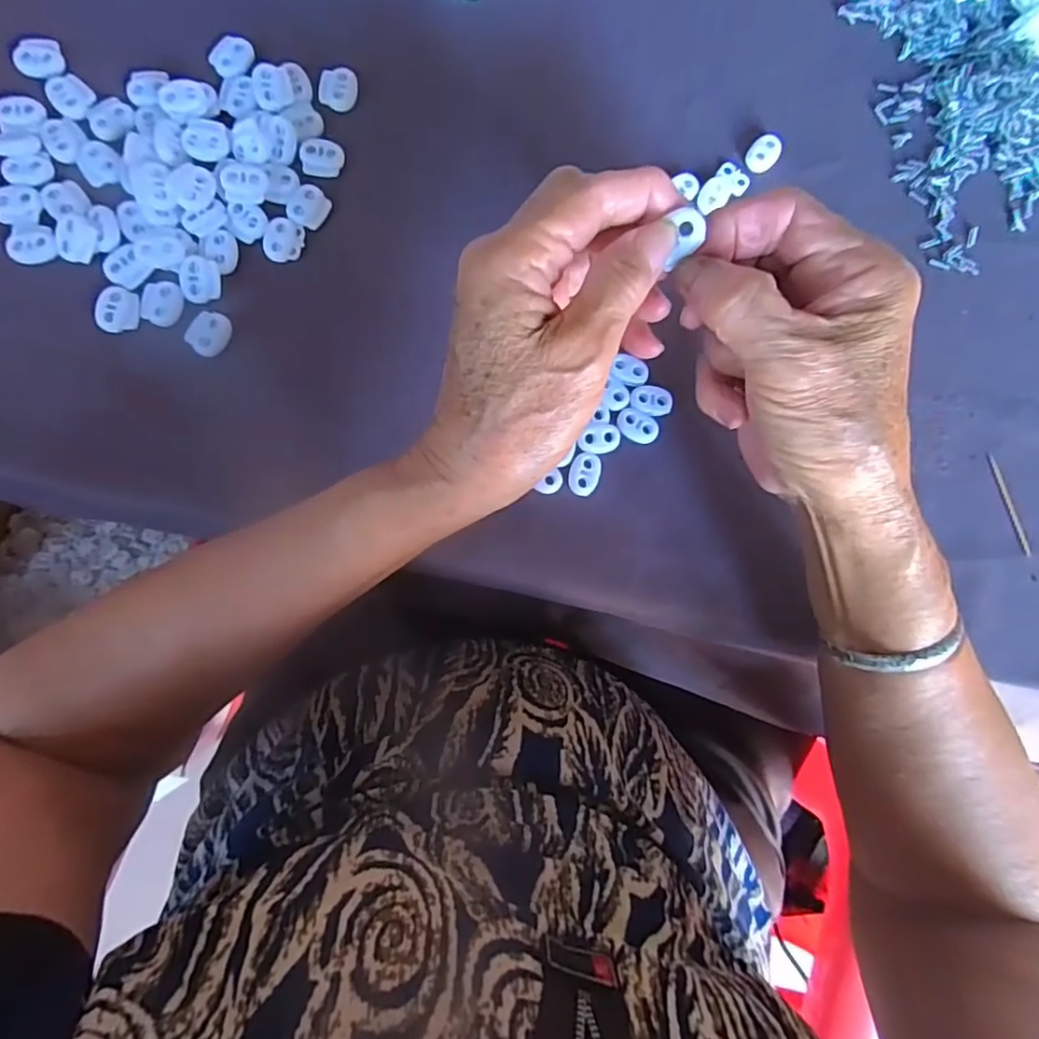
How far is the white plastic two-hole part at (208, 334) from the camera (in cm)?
29.7
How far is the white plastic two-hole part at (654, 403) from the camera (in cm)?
31.3
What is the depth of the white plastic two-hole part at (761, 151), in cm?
33.5
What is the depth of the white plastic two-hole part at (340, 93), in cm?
31.6
